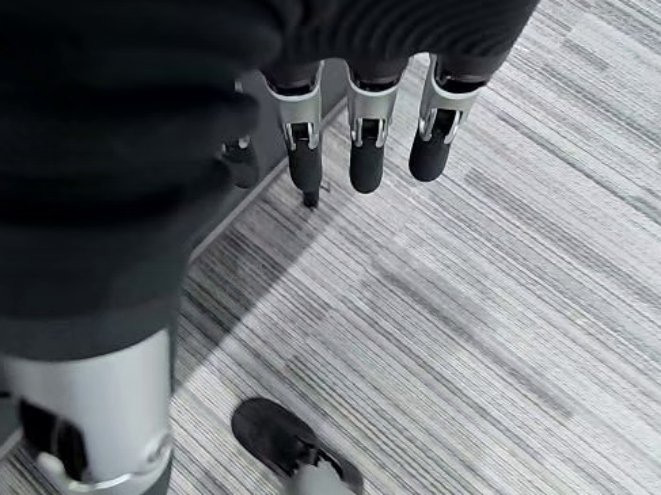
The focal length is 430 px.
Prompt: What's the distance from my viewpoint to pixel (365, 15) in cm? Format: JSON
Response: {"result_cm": 7.4}

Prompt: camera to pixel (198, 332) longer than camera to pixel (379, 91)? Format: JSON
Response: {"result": true}

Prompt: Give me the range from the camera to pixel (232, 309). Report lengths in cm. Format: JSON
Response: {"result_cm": 60.9}

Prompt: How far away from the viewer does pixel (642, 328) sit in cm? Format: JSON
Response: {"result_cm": 60.8}

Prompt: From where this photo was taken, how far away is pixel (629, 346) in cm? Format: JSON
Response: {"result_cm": 60.0}

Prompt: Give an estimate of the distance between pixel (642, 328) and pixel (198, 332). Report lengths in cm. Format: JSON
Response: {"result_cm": 63.5}

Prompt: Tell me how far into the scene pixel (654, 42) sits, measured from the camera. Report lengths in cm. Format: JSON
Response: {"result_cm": 78.0}

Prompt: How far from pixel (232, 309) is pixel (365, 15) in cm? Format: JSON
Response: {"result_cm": 56.9}

